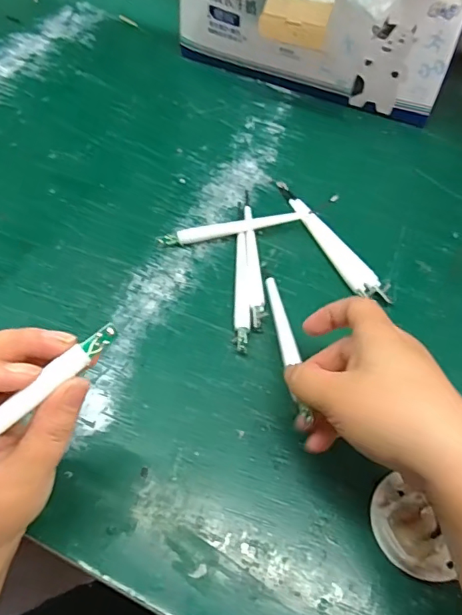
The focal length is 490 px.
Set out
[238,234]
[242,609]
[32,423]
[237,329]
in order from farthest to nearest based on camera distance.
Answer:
[238,234]
[237,329]
[242,609]
[32,423]

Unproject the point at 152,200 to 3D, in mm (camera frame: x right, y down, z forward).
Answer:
(-71, -97, 442)

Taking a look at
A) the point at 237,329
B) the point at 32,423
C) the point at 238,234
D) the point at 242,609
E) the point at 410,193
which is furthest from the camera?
the point at 410,193

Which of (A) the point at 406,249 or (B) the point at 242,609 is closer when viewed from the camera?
(B) the point at 242,609

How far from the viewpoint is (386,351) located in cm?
25.3

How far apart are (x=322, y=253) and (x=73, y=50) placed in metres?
0.403

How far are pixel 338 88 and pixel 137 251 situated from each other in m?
0.294

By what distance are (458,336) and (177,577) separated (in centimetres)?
26.2

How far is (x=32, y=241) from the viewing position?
16.20 inches

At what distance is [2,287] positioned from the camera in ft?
1.260

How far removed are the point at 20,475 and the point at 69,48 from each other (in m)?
0.529

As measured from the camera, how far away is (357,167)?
481 millimetres

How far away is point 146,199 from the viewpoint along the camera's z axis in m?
0.442

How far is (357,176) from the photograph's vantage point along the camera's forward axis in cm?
47.3

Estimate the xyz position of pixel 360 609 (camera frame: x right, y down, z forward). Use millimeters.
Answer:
(72, 167, 271)

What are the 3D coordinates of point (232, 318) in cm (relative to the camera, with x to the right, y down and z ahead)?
(0.1, 0.8, 37.2)

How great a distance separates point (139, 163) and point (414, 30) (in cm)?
28.2

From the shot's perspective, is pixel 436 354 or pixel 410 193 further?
pixel 410 193

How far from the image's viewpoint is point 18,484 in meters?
0.225

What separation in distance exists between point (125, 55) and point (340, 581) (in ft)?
1.880

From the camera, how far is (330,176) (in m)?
0.471

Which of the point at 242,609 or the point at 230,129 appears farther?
the point at 230,129

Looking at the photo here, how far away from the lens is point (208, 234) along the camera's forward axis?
414mm
